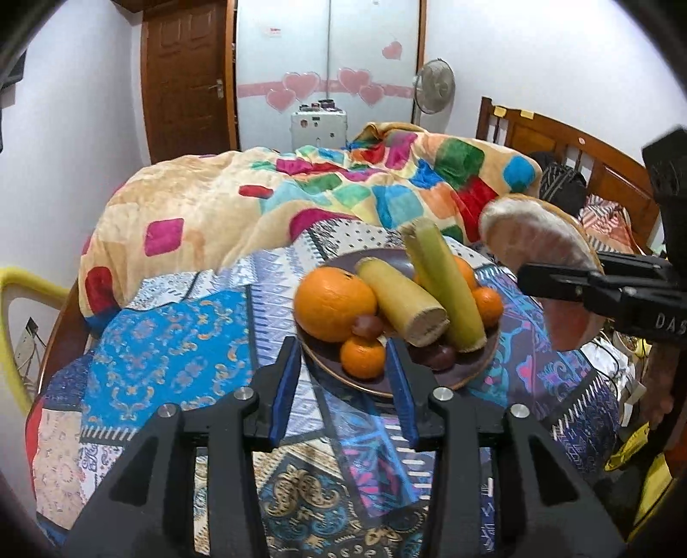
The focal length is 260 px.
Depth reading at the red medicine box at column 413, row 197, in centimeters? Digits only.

Red medicine box not visible

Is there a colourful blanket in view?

Yes

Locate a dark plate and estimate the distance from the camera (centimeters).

column 466, row 371, 17.9 centimetres

